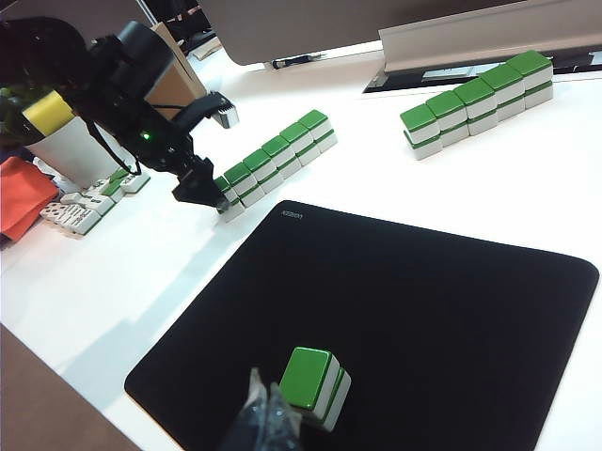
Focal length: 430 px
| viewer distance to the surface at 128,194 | 79.9 cm. |
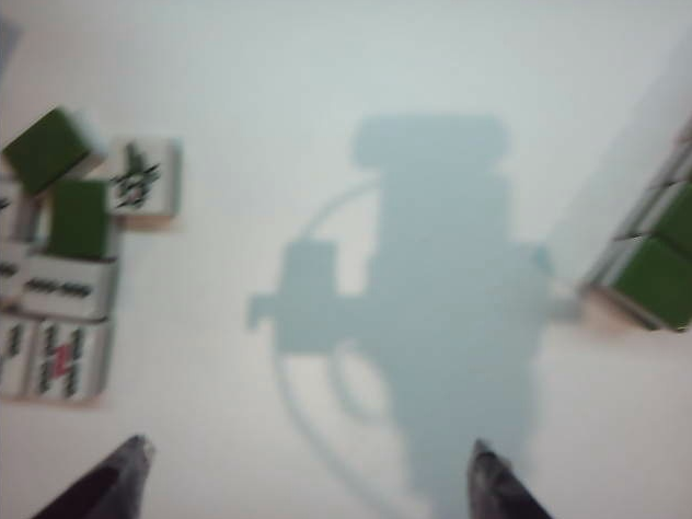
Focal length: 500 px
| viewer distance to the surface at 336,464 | 30.1 cm. |
